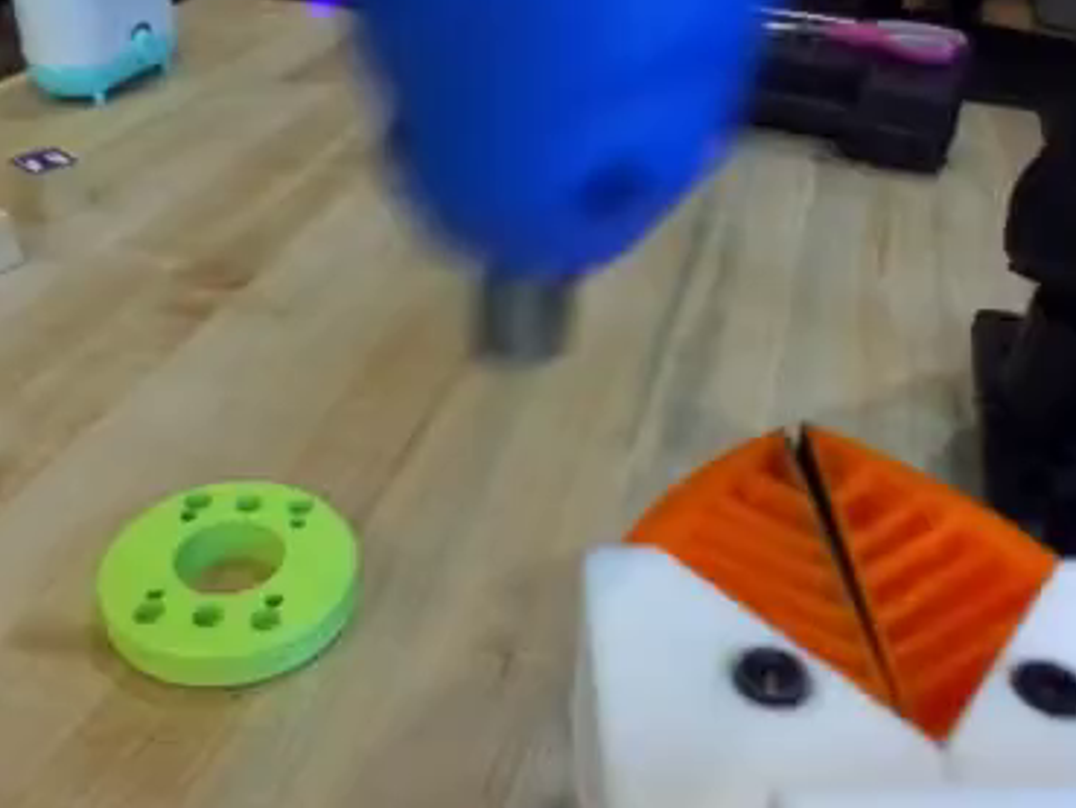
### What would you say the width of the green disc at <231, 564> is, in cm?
~8.7 cm

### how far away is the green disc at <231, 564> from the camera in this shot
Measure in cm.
~39.2 cm

